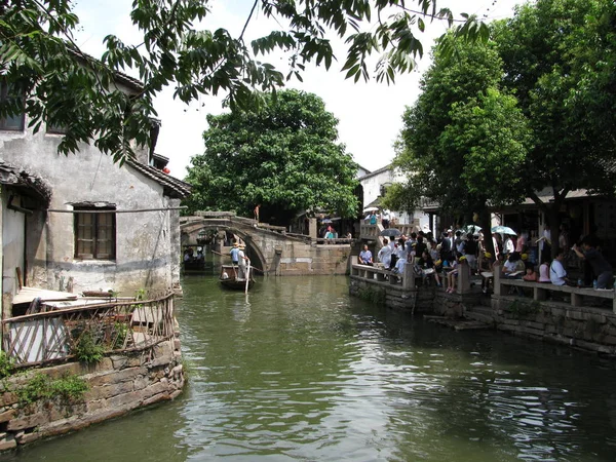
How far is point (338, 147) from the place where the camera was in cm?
3397

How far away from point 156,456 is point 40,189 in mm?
5752

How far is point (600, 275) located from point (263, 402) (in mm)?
7172

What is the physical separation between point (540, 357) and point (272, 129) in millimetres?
23772

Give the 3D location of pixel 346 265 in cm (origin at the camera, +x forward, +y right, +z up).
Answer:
(3319, 212, -189)

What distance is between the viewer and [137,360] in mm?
8547

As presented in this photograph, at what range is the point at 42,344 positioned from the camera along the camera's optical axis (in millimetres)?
7605

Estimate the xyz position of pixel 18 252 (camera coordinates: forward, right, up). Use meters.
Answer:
(11.59, -5.55, -0.40)

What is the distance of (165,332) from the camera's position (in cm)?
932

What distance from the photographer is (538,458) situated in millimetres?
7270

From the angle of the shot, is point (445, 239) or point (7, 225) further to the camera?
point (445, 239)

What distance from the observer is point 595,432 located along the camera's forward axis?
8078mm

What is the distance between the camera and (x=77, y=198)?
13.6 meters

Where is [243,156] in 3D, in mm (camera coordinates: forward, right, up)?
(32312, -3439, 3989)

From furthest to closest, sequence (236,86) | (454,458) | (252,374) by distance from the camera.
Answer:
(252,374), (454,458), (236,86)

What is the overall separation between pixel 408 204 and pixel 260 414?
1786cm

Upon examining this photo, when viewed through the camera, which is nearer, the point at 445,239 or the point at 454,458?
the point at 454,458

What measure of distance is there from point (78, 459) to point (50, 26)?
4841 mm

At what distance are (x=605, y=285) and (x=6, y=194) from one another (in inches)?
429

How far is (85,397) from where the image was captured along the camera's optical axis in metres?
7.85

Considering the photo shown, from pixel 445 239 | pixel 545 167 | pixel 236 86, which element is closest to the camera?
pixel 236 86

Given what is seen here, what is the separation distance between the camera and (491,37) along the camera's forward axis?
670 inches

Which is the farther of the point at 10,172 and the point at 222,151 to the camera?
the point at 222,151
